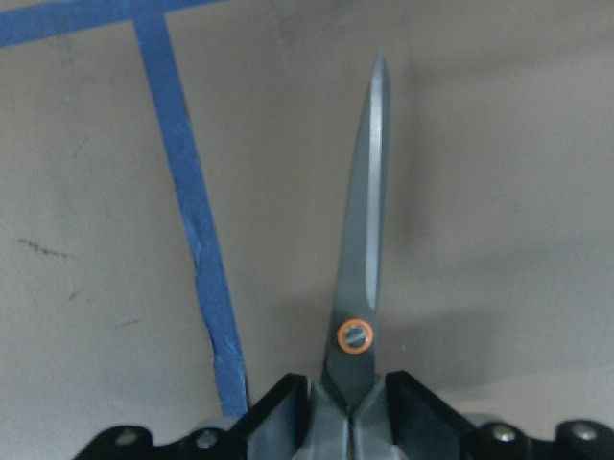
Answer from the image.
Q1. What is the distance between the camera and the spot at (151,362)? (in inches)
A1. 6.2 inches

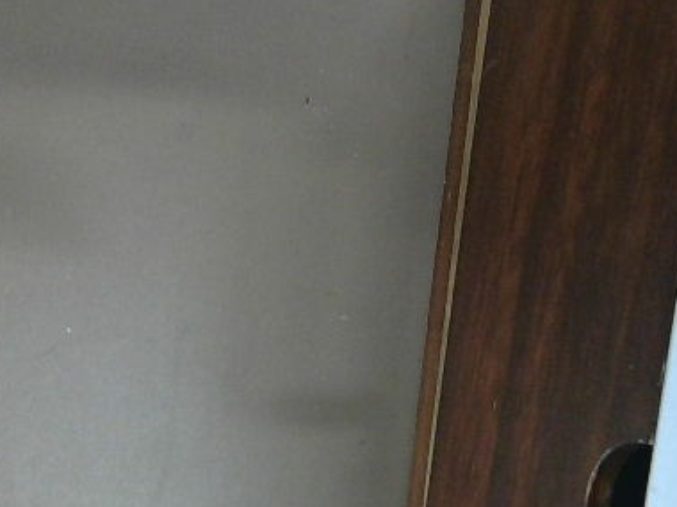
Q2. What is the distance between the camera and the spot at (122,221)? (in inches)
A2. 9.8 inches

